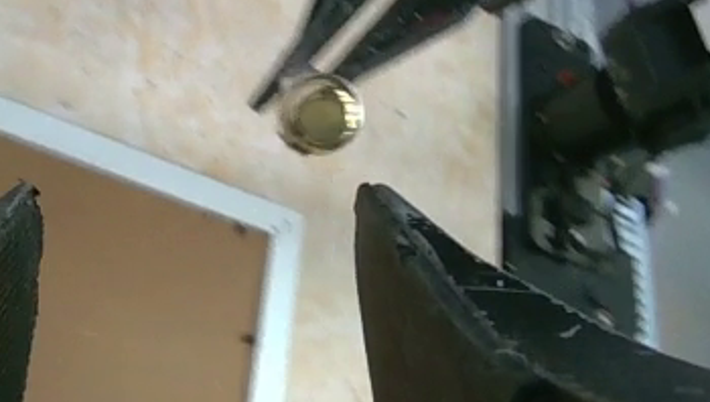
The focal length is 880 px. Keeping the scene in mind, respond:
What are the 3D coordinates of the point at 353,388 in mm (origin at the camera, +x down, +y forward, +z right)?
(103, 509, -3)

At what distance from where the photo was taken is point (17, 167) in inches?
16.15

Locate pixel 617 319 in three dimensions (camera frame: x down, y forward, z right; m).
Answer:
(0.077, 0.643, 0.172)

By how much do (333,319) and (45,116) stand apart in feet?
0.659

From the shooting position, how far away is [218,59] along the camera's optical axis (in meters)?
0.530

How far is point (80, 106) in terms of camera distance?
1.517 feet

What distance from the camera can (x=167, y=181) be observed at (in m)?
0.454

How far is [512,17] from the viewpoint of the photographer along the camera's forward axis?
708 millimetres

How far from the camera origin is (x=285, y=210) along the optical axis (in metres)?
0.491

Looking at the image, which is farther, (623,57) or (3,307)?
(623,57)

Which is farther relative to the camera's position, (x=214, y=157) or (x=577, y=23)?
(x=577, y=23)

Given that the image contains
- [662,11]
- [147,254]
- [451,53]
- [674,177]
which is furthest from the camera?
[674,177]

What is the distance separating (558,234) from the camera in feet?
2.092

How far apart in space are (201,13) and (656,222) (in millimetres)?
386

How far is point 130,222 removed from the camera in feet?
1.434

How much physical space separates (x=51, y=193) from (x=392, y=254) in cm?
32.9

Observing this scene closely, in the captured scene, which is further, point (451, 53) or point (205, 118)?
point (451, 53)

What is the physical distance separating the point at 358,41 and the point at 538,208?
0.405m

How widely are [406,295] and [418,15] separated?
14.2 centimetres

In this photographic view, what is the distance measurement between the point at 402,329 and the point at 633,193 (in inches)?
24.42

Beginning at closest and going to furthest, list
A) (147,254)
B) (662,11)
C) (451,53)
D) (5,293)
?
(5,293) < (147,254) < (662,11) < (451,53)

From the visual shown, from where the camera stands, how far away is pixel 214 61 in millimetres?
528

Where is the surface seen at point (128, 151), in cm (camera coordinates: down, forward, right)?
(-2.5, 44.6, -11.8)
